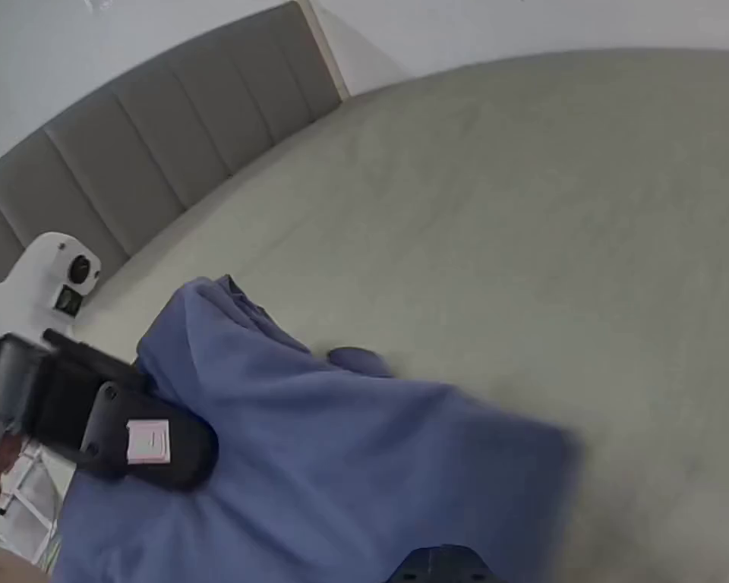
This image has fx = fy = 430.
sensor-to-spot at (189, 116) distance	926mm
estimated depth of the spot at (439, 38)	1046mm
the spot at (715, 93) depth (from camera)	420mm
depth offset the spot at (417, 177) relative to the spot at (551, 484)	327mm
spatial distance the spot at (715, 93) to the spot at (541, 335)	519mm
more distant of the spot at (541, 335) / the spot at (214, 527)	The spot at (541, 335)
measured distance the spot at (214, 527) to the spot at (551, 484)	144mm
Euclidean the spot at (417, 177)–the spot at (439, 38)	815mm
